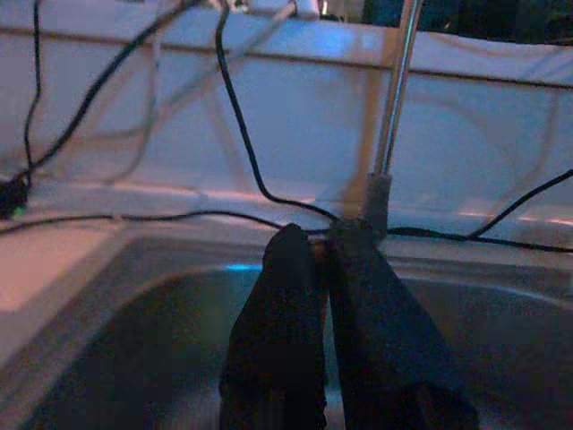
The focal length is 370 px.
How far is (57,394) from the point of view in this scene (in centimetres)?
21.6

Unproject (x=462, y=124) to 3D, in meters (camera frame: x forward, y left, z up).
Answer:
(0.408, -0.198, 0.100)

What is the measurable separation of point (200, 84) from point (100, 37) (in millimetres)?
106

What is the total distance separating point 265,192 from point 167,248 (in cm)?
11.9

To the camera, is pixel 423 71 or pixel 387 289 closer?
pixel 387 289

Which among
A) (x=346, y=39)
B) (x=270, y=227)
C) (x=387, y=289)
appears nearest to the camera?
(x=387, y=289)

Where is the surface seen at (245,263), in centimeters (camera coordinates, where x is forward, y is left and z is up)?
(37.1, 4.3, -5.1)

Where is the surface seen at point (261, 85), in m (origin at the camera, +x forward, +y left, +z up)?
(0.384, 0.027, 0.136)

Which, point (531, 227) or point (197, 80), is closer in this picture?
point (197, 80)

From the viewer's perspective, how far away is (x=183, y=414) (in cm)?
35.7

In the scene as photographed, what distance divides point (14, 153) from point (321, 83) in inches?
13.96

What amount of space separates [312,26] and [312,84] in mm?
56

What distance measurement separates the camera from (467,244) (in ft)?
1.460

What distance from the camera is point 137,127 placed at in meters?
0.404

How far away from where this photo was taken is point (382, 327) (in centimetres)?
6.0

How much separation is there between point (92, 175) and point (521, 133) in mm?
504

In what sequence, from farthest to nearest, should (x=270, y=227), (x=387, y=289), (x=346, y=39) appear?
(x=270, y=227), (x=346, y=39), (x=387, y=289)

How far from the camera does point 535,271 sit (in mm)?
398

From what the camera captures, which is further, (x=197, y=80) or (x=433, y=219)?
(x=433, y=219)

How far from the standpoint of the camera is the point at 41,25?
36.1 centimetres

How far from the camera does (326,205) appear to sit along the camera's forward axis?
1.433ft

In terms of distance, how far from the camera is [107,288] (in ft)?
1.000
